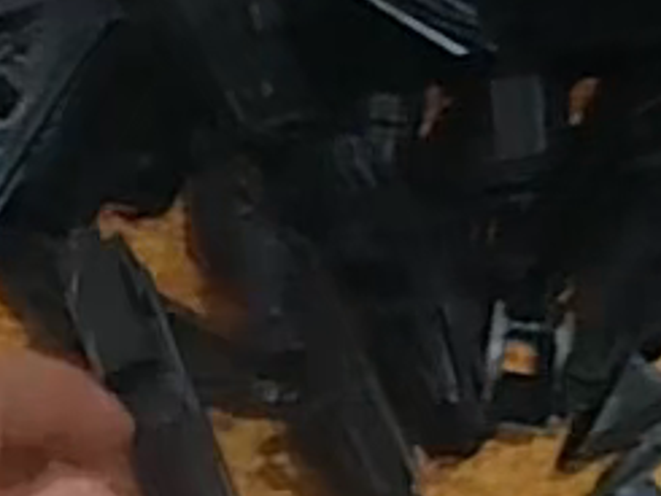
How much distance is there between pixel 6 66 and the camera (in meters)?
0.354

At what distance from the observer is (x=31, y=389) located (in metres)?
0.279

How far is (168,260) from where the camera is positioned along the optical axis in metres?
0.367

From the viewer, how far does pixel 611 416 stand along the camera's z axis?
0.333m

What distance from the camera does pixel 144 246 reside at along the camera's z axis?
1.212ft

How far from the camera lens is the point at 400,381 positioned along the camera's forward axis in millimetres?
329

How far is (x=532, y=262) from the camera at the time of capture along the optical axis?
1.181ft

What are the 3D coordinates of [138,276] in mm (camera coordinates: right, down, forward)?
(-42, 6, 328)

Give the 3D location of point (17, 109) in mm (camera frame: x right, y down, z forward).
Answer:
(-72, -32, 348)

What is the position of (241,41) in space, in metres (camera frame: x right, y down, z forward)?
(-0.021, -0.049, 0.360)

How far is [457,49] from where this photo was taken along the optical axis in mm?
374

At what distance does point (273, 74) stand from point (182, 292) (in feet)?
0.185

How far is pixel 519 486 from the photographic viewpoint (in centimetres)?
33.8
